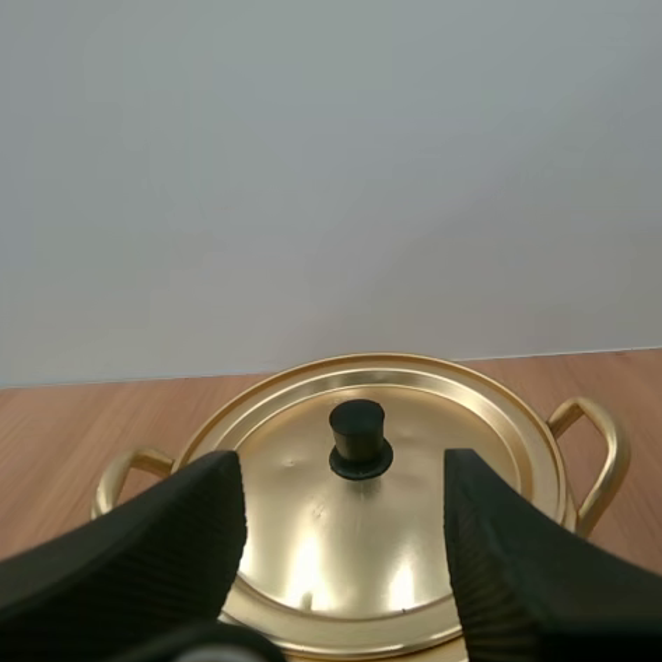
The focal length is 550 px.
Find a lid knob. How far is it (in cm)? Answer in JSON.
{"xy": [361, 451], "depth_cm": 21.4}
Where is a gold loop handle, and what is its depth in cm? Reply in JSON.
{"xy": [580, 406], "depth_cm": 23.5}
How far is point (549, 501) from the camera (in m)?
0.212
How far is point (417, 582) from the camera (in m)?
0.182
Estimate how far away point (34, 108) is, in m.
0.341
